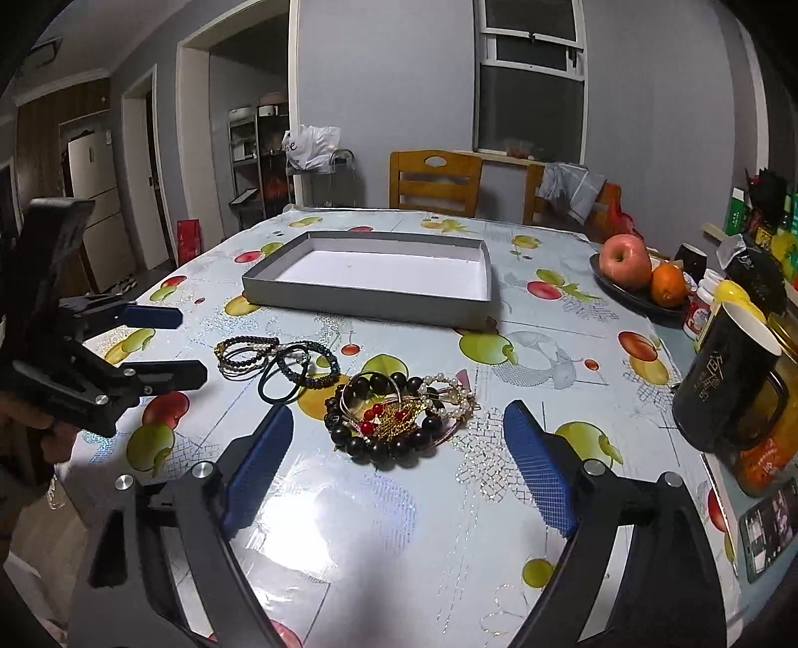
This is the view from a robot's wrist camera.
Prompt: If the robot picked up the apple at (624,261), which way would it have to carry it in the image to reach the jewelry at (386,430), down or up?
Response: down

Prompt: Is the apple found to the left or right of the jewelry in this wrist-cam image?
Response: right

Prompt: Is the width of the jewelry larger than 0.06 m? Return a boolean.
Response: true

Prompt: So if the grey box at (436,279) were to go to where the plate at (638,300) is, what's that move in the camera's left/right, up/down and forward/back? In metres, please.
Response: 0.288 right; 0.026 down; 0.076 back

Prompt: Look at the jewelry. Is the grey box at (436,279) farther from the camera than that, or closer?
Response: farther

